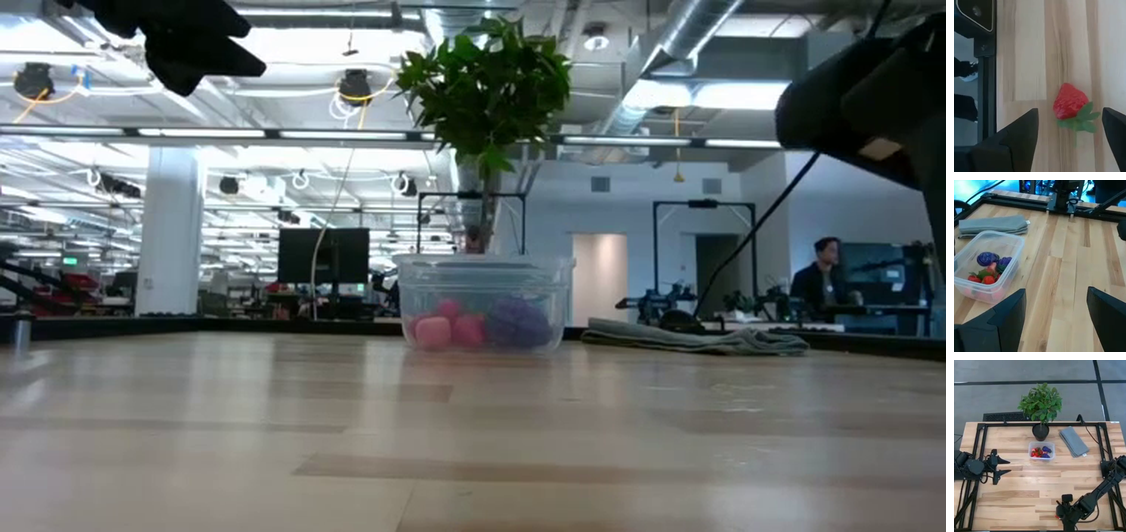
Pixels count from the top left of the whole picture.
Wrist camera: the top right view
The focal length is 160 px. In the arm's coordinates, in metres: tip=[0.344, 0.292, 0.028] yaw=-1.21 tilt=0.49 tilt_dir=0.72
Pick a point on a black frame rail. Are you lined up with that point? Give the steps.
Black frame rail: pixel (985, 86)
Where the gripper would land: (1072, 112)
Offset right in the image ~ -0.095 m
Offset up in the image ~ 0.024 m
Image right, in the arm's axes = (cos(yaw), sin(yaw)) = (cos(-1.21), sin(-1.21)) = (0.353, -0.936)
Image up, in the arm's axes = (-sin(yaw), cos(yaw)) = (0.936, 0.353)
Move = offset right * image right + offset up * image up = -0.095 * (0.353, -0.936) + 0.024 * (0.936, 0.353) = (-0.011, 0.097) m
Target = tip + move = (0.344, 0.292) + (-0.011, 0.097) = (0.333, 0.389) m
Length of the move = sqrt((-0.011)**2 + 0.097**2) = 0.098 m
Lined up (within 0.02 m)? 0.098 >= 0.02, so no
